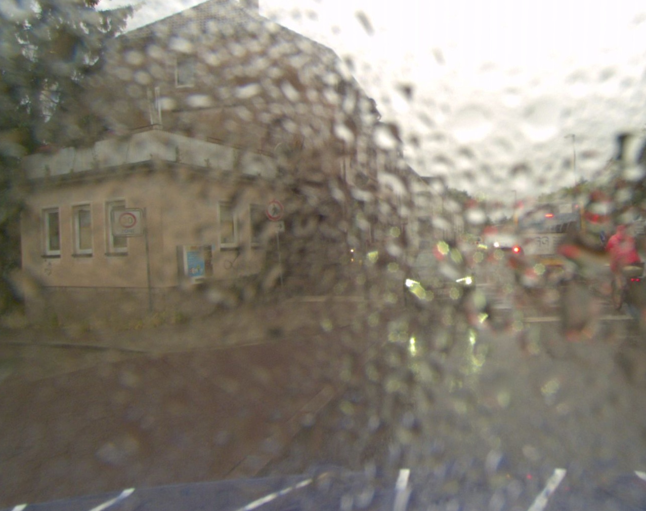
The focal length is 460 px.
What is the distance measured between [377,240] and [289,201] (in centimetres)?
719

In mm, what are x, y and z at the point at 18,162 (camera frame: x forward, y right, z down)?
(14985, -8453, -2706)

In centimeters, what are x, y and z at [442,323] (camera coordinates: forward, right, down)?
(1075, 295, 164)

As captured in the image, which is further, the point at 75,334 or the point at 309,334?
the point at 75,334

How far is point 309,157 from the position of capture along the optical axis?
16.8 meters

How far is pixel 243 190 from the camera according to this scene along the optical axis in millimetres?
14651

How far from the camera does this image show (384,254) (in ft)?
75.1

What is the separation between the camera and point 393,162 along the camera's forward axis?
2694 cm

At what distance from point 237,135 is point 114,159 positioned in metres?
5.51

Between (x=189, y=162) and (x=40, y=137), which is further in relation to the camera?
(x=40, y=137)

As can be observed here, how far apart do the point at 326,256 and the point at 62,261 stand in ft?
24.3

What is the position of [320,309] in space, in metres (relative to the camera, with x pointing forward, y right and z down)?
(12.68, 0.07, 1.45)

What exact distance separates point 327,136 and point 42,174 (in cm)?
852

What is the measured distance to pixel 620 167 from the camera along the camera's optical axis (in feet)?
38.6

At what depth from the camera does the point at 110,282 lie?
43.8ft

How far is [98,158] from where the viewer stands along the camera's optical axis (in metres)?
13.5

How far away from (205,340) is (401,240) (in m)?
19.4

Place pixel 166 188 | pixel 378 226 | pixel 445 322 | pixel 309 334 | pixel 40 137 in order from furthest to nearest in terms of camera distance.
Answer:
pixel 378 226 > pixel 40 137 > pixel 166 188 > pixel 445 322 > pixel 309 334

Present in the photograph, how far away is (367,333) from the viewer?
9.27m

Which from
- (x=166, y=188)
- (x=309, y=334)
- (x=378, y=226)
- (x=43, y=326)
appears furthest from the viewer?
(x=378, y=226)

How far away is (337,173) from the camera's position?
1654cm

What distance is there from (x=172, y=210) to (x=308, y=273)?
14.3 ft

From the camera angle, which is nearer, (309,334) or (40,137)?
(309,334)
